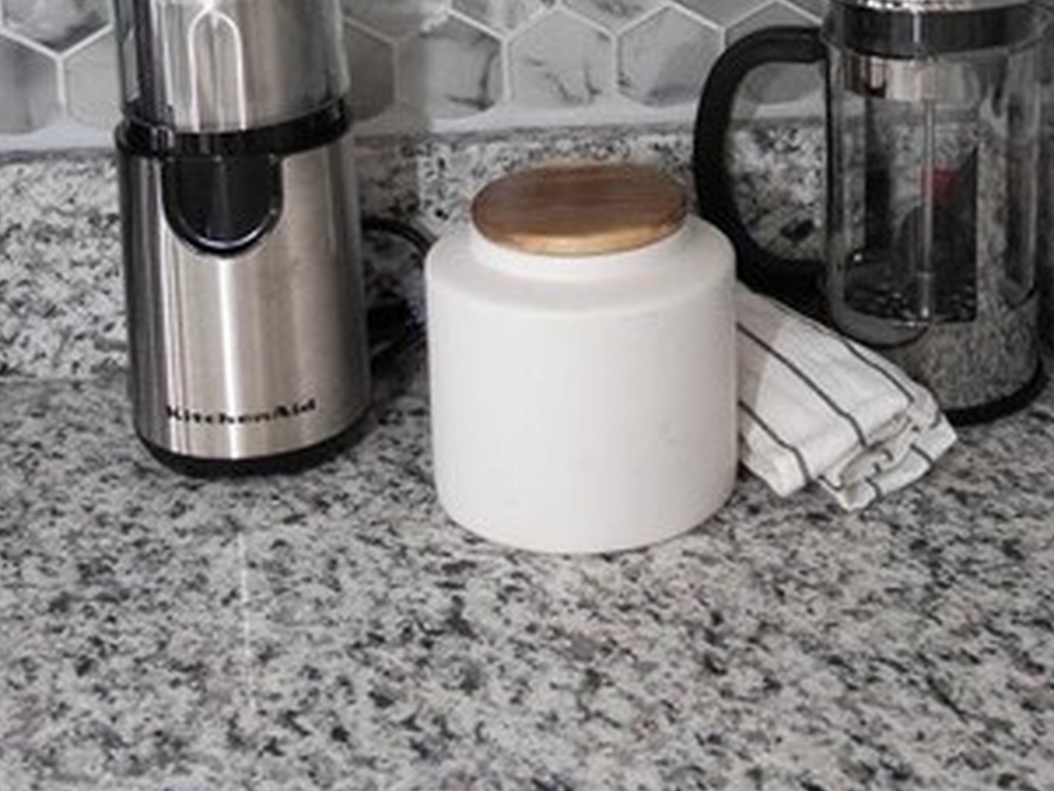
Would you say the stainless steel coffee grinder seen at (236,187) sits under 2 m away from the camera? Yes
What's the z-distance of the coffee grinder lid seen at (229,19) from the camera? I'd say 1.21 m.
I need to know if pixel (22,15) is closer than 2 m to the camera. Yes
Distance of the dish towel seen at (828,411) from the lens? The depth is 1.23 m.
How far is the french press seen at (912,162) from where the picture was taken? I'd estimate 1.32 m.
Tell me the distance between the camera and the white ceramic canister seen at (583,362). Around 1.16 m.
